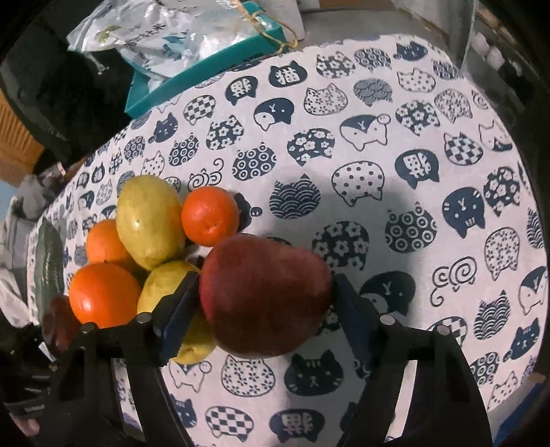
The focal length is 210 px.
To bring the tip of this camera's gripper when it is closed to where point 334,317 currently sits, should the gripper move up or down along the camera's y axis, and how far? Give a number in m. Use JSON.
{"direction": "down", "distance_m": 0.028}

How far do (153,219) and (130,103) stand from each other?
391mm

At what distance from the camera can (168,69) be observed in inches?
12.98

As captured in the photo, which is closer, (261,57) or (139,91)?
(261,57)

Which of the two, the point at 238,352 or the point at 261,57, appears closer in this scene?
the point at 238,352

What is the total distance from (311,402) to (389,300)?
0.296 ft

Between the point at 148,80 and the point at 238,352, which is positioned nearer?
the point at 238,352

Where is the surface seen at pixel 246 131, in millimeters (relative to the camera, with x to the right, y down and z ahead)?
(-19, -87, 190)

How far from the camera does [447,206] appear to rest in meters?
0.112

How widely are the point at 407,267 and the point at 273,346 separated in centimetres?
10.0

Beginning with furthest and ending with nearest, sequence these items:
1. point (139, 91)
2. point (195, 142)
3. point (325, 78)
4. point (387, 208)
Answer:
point (139, 91) → point (195, 142) → point (325, 78) → point (387, 208)

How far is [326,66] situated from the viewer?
167 mm

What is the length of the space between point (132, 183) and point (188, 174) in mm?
68

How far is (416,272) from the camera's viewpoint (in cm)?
11.4

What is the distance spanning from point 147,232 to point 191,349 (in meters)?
0.084

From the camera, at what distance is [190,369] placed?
14.2 cm

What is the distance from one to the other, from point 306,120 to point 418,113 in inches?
4.13

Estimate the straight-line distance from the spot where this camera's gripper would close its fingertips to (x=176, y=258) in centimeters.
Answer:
7.6

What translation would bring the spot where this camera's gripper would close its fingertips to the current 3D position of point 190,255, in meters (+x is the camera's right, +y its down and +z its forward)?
(-0.068, -0.007, 0.050)

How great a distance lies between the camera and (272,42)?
0.274 m

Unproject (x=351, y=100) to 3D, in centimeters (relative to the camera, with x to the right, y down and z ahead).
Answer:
(7.9, -11.2, 16.1)

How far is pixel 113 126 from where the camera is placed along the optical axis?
514mm

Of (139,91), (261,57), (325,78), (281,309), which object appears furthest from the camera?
(139,91)

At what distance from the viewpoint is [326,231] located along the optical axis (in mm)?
147

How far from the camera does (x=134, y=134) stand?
230mm

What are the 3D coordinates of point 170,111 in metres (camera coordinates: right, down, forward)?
(-0.116, -0.135, 0.215)

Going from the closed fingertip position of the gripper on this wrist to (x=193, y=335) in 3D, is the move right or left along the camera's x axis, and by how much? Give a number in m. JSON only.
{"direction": "left", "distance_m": 0.044}
